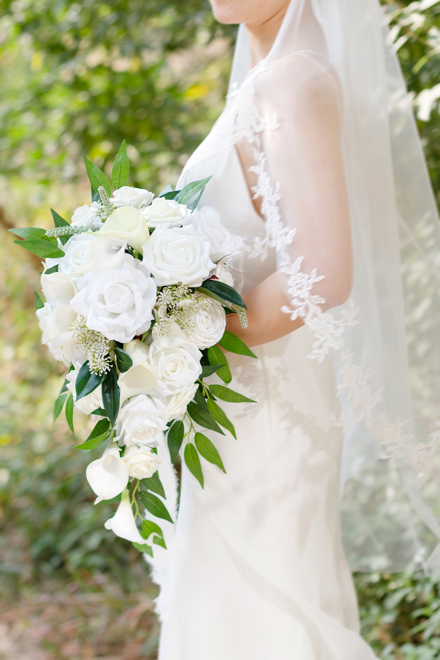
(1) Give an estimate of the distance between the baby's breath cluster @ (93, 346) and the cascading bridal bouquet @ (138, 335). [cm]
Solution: About 7.2 centimeters.
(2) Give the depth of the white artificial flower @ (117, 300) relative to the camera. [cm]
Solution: About 89.6 centimeters.
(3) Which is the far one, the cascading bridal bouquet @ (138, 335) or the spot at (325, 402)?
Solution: The spot at (325, 402).
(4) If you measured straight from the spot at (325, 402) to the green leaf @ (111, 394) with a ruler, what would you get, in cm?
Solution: About 38.0 centimeters.
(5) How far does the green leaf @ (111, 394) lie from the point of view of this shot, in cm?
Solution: About 93.3 centimeters.
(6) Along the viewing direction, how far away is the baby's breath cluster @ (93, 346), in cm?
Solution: About 92.1 centimeters.
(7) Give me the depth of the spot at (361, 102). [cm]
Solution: About 111.7 centimeters.
